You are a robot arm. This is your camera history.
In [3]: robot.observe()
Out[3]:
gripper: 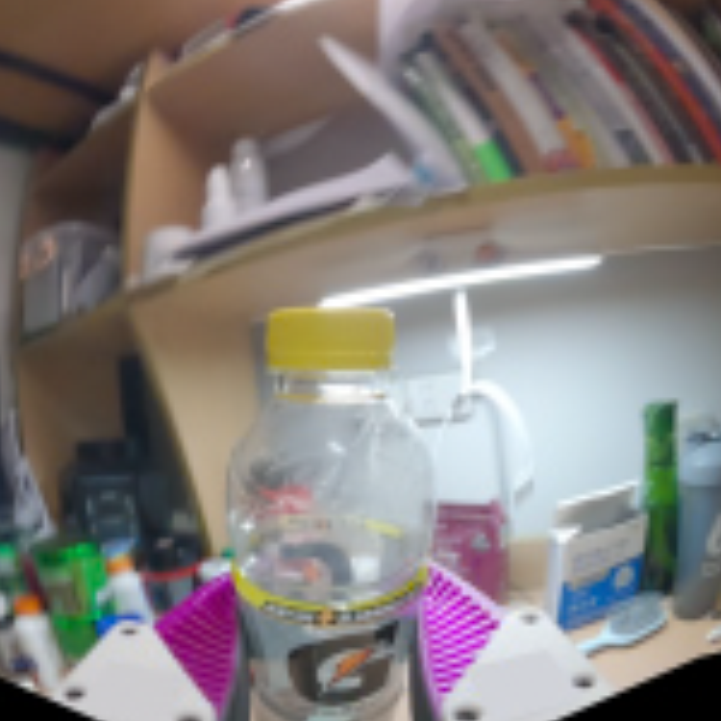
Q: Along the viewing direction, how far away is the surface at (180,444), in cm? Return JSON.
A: {"value_cm": 51.0}
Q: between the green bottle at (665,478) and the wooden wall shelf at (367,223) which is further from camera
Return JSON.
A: {"value": "green bottle"}
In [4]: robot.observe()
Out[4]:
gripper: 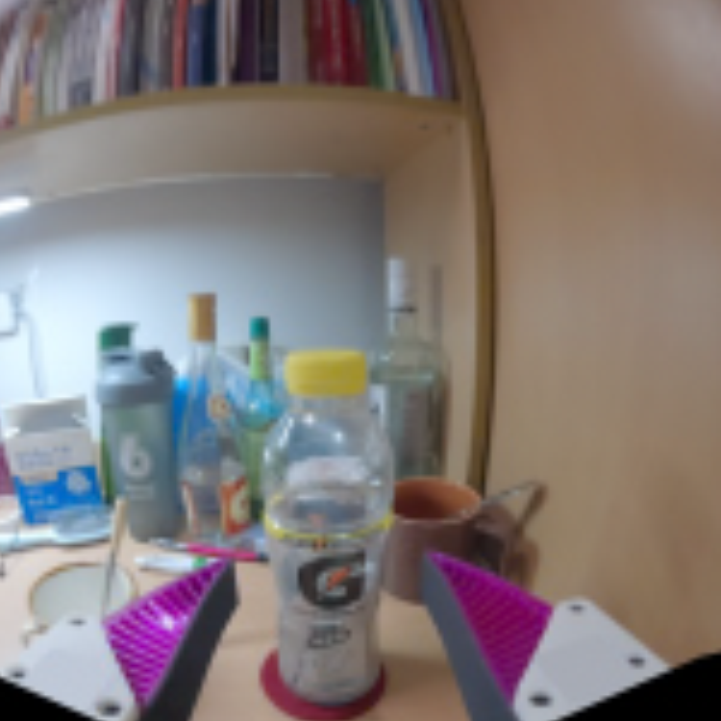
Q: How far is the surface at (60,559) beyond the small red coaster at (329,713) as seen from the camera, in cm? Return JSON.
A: {"value_cm": 13.8}
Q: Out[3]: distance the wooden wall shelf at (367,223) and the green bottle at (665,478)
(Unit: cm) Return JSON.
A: {"value_cm": 45.8}
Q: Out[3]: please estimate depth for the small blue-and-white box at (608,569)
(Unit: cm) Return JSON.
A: {"value_cm": 38.6}
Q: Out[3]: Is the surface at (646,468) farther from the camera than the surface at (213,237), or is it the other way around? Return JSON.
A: {"value": "surface at (646,468)"}
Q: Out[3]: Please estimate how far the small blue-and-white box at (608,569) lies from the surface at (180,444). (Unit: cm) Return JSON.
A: {"value_cm": 56.6}
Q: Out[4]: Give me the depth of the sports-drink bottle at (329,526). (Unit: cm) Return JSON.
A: {"value_cm": 18.3}
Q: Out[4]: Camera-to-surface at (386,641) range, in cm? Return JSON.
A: {"value_cm": 29.9}
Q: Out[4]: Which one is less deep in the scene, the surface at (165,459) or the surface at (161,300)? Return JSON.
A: {"value": "surface at (165,459)"}
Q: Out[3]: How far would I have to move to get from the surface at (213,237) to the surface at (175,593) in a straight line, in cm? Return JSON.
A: {"value_cm": 44.7}
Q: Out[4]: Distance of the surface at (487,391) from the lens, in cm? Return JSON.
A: {"value_cm": 41.6}
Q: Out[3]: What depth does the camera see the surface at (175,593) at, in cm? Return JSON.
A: {"value_cm": 45.4}
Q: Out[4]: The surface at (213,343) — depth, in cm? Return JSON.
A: {"value_cm": 42.6}
